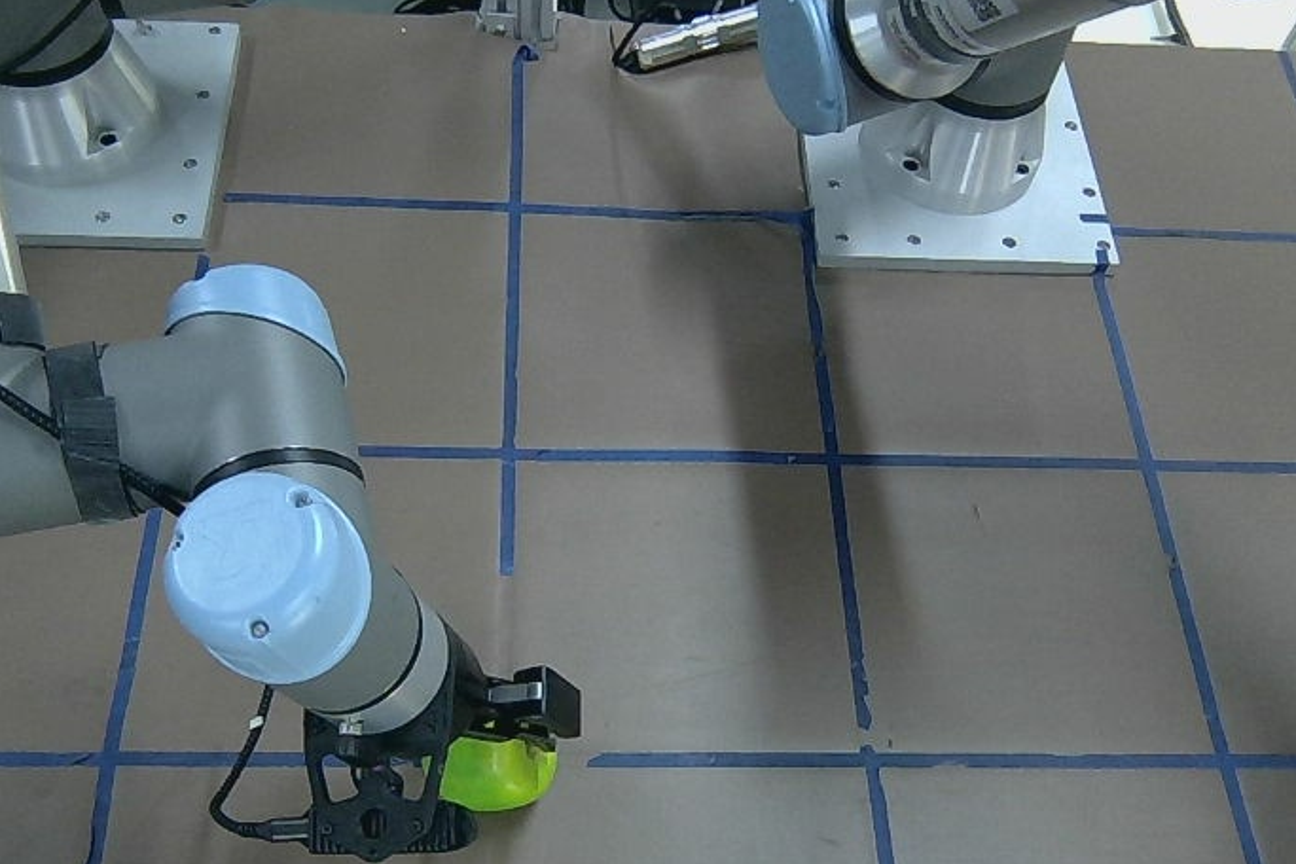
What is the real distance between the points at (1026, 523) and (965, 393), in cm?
12.4
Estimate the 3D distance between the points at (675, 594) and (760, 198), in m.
0.389
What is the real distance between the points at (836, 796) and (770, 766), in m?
0.046
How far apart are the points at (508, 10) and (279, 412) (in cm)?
73.3
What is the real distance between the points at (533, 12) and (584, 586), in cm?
56.9
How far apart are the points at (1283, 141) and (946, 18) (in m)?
0.538
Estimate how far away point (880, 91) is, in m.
0.895
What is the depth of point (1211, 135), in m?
1.171
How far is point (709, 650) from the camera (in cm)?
90.0
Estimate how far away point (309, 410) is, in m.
0.575
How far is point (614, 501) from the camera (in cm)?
95.1
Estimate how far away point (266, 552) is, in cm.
51.6
